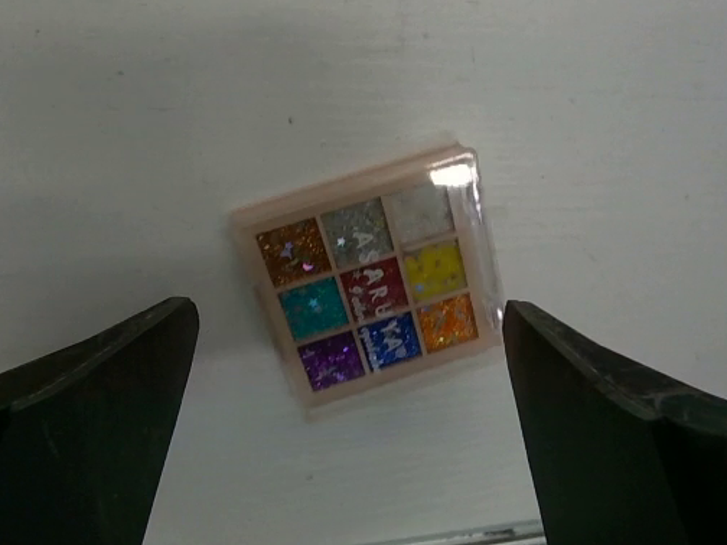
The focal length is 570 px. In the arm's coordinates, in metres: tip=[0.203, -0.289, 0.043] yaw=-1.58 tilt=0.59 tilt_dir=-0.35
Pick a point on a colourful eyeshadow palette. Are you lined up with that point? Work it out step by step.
Colourful eyeshadow palette: pixel (372, 267)
Where the gripper would land: (333, 280)
Offset right in the image ≈ 0.012 m
Offset up in the image ≈ 0.004 m
Image right, in the arm's axes = (cos(yaw), sin(yaw)) = (cos(-1.58), sin(-1.58)) = (-0.009, -1.000)
Image up, in the arm's axes = (-sin(yaw), cos(yaw)) = (1.000, -0.009)
Move = offset right * image right + offset up * image up = 0.012 * (-0.009, -1.000) + 0.004 * (1.000, -0.009) = (0.004, -0.012) m
New position = tip + move = (0.203, -0.289) + (0.004, -0.012) = (0.207, -0.301) m
Distance to move = sqrt(0.004^2 + (-0.012)^2) = 0.013 m
Lined up (within 0.02 m)? 0.013 < 0.02, so yes
